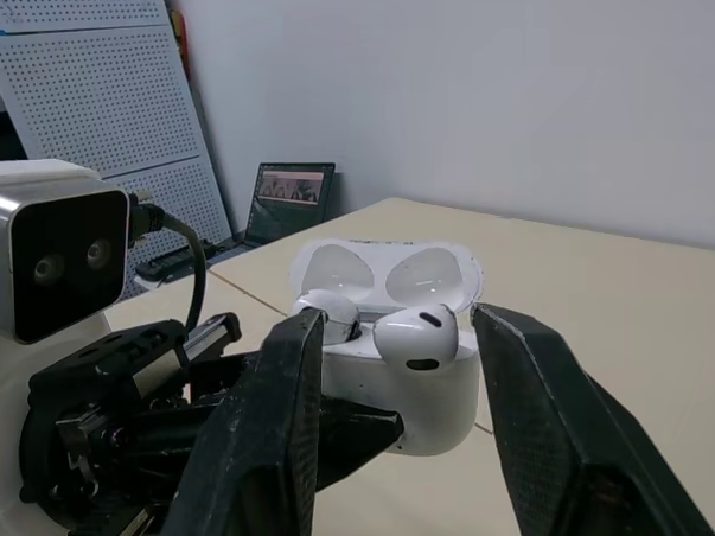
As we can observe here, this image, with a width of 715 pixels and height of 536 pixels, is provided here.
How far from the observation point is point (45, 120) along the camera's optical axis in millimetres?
1005

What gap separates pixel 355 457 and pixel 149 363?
67mm

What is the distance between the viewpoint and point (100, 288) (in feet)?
0.436

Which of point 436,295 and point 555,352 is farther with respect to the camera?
point 436,295

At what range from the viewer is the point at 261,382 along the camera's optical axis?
0.070m

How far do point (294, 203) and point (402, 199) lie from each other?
0.279 m

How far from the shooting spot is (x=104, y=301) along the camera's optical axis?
0.446 ft

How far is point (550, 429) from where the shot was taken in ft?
0.207

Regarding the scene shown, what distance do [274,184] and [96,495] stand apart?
100.1 cm

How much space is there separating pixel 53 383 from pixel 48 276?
29 millimetres

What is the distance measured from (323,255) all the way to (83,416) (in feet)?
0.245

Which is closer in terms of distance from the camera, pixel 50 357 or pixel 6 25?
pixel 50 357

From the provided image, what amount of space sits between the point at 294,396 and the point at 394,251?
6.6cm

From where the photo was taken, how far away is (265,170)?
109.8cm

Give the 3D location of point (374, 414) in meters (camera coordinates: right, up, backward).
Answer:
(0.004, -0.037, -0.116)

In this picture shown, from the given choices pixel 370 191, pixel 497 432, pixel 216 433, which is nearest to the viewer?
pixel 216 433

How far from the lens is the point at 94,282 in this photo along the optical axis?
0.131m

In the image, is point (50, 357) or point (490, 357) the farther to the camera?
point (50, 357)

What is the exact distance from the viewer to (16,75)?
0.967m

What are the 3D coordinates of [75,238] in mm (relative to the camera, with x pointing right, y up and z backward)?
(-75, 8, -123)

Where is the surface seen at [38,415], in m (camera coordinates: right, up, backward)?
(-0.085, -0.039, -0.122)

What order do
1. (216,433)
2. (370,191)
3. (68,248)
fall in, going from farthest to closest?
1. (370,191)
2. (68,248)
3. (216,433)

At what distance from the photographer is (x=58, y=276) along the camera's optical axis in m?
0.119
